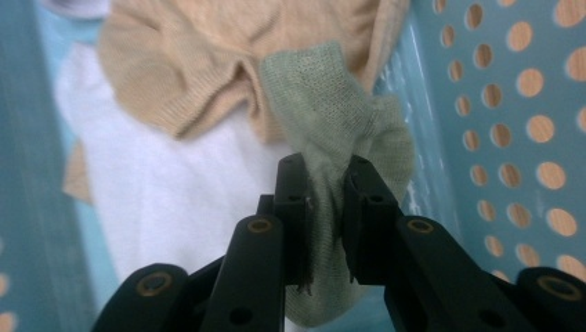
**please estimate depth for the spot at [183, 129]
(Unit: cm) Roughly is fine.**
roughly 11 cm

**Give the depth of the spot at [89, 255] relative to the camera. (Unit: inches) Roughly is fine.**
roughly 5 in

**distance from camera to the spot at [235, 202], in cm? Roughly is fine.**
roughly 12 cm

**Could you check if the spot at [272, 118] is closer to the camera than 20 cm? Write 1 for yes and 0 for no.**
1

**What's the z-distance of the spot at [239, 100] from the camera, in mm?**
roughly 114 mm

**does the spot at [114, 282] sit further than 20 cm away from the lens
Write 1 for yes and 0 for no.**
0

